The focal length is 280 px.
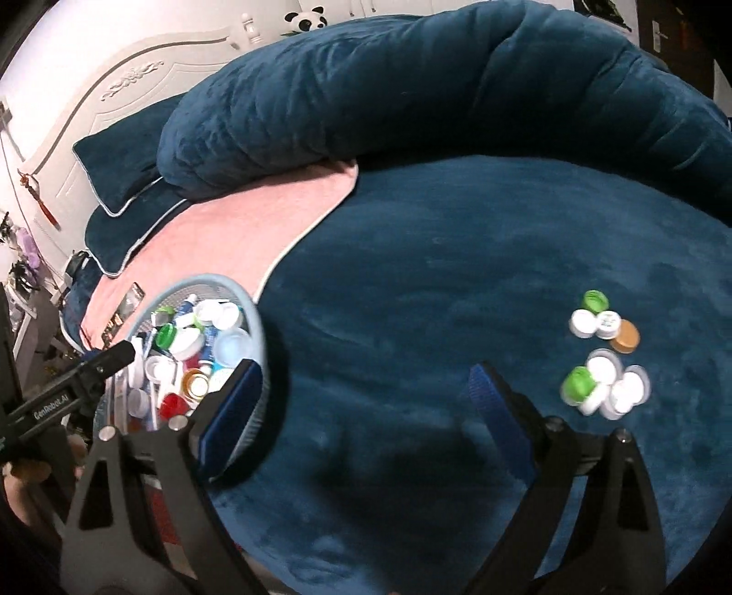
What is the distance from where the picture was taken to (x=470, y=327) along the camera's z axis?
0.851 feet

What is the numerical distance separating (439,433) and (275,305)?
0.794ft

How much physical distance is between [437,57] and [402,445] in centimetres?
49.1

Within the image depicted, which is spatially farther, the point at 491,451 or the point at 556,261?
the point at 556,261

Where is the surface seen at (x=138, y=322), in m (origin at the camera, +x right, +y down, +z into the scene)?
(-0.310, 0.042, 0.299)

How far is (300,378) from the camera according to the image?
0.28 metres

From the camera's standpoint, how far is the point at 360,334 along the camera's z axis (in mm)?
289

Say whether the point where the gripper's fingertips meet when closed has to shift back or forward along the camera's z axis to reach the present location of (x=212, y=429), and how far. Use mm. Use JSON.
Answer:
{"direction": "back", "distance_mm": 59}

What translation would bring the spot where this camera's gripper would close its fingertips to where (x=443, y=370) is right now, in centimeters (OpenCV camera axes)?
(7.3, 3.5, 11.3)

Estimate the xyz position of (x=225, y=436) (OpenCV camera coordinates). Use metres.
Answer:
(-0.045, 0.047, 0.076)

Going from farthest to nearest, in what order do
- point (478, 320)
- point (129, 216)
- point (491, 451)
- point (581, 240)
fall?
point (129, 216), point (581, 240), point (478, 320), point (491, 451)

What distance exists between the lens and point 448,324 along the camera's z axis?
269 millimetres

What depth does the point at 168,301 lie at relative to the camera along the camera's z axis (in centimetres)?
31.4

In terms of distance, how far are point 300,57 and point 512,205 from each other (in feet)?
1.47

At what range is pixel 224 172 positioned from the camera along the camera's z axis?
1.779 ft

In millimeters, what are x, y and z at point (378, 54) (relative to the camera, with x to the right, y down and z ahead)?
(25, -360, 312)

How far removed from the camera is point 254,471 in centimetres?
22.7

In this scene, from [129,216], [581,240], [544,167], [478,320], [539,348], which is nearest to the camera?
[539,348]

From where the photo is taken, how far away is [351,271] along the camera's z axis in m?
0.35

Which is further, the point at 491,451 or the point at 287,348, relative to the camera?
the point at 287,348

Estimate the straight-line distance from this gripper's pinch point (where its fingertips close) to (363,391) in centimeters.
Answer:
13.5

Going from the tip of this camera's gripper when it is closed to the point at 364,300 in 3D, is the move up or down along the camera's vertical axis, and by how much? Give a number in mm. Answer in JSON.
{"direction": "up", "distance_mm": 28}

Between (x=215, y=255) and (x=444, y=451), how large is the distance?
0.46 meters

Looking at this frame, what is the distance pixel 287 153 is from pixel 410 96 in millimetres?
256

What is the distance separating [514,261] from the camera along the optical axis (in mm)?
297

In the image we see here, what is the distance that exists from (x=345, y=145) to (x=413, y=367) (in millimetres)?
404

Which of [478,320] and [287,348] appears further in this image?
[287,348]
